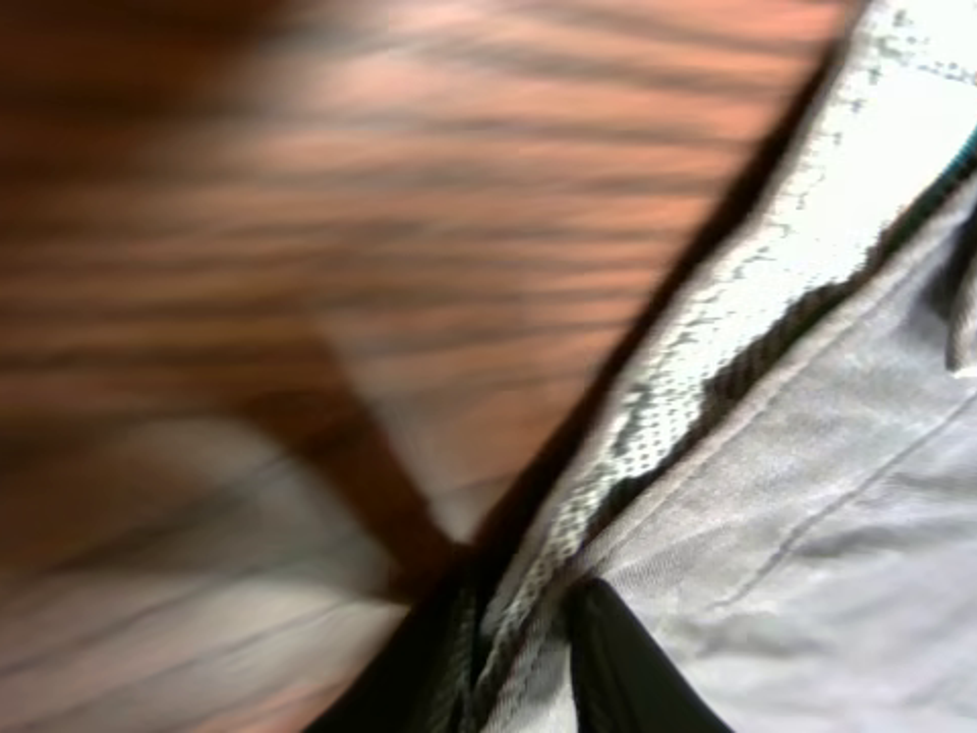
Q1. How far left or right should I steer the arm to line up with the stitched grey cloth at 888,560?
a. 7.8 centimeters right b. 7.8 centimeters left
A1. a

Q2. If the end effector travels 2 centimeters straight along where it's pointed, does it stop short of the stitched grey cloth at 888,560?
a. Yes b. No
A2. a

